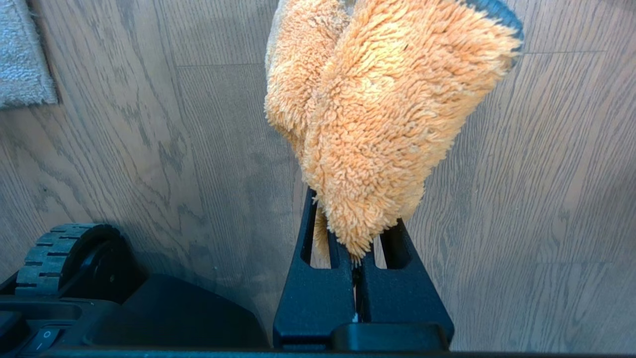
Depth of pixel <222, 78> from the viewer? Tell me briefly.
The depth is 0.392 meters.

How much is the distance from pixel <508, 114> to pixel <151, 86>? Tell me briefly.
They're about 0.455 meters apart.

Is pixel <537, 179> nearer to the camera than pixel <512, 342>, or the other way round? Tell me briefly.
Pixel <537, 179> is in front.

camera to pixel <151, 86> distance pls
Tell me briefly.
About 0.397 meters.

Tell me the distance from the viewpoint to pixel <152, 66>. Tell me briefly.
I'd estimate 0.387 meters.

Depth of pixel <508, 114> from the viewer? Tell me briefly.
Depth: 0.406 meters.

